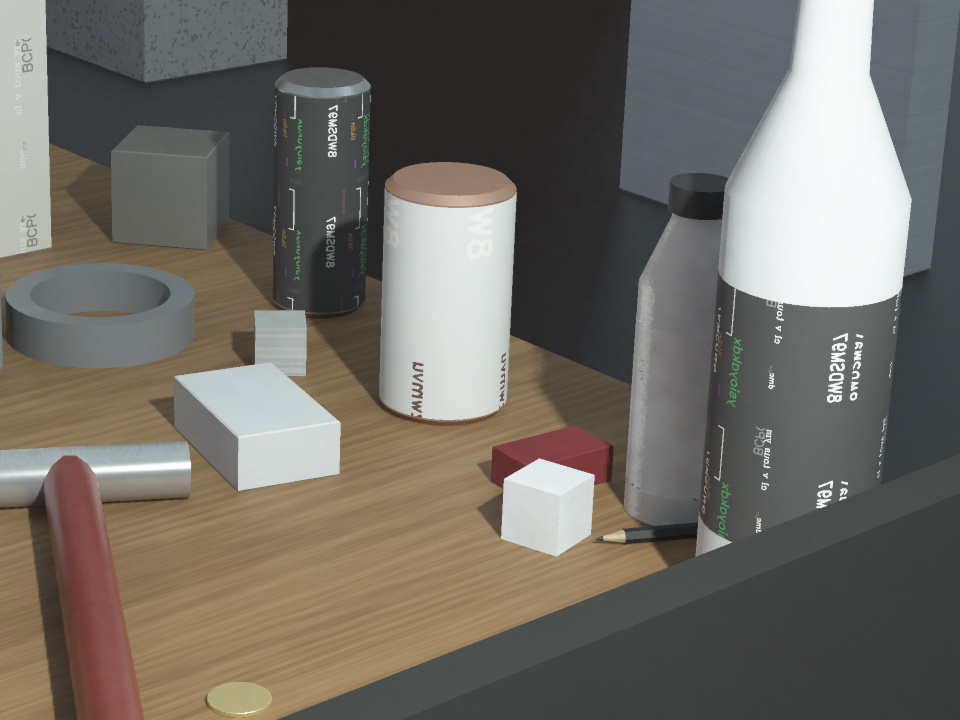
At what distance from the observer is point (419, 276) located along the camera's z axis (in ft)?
3.928

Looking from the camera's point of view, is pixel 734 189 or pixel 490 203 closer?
pixel 734 189

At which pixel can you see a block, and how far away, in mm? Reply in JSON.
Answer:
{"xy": [547, 507], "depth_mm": 1084}

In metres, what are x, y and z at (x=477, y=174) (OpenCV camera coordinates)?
(-0.001, -0.093, 1.219)

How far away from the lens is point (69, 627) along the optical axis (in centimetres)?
96.6

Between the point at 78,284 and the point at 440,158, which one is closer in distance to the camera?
the point at 78,284

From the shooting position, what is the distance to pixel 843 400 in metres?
0.984

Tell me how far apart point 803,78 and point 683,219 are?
0.137 meters

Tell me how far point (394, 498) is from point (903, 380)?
2.028 metres

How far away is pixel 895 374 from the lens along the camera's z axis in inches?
122.15

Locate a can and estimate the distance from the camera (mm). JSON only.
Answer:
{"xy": [320, 191], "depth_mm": 1336}

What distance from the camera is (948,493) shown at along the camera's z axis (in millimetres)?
782

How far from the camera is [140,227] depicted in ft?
4.825

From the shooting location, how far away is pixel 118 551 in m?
1.076

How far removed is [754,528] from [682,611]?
0.313 metres

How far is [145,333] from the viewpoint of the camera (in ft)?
4.216

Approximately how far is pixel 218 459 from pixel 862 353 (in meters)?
0.336

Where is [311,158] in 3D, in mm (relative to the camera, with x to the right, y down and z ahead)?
(-93, -111, 1329)

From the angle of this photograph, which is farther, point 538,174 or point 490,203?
point 538,174
